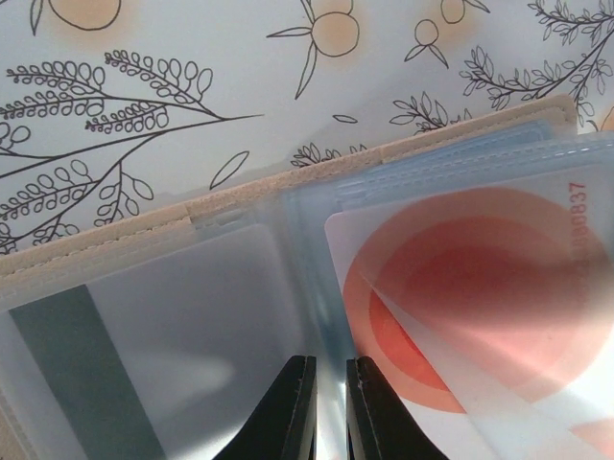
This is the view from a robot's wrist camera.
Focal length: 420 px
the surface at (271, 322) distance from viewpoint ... 9.1 centimeters.
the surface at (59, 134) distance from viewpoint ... 7.8 centimeters.
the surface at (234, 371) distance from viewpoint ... 9.1 centimeters.
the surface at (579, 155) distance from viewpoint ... 7.2 centimeters.
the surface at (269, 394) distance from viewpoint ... 7.3 centimeters.
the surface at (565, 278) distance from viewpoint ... 8.0 centimeters.
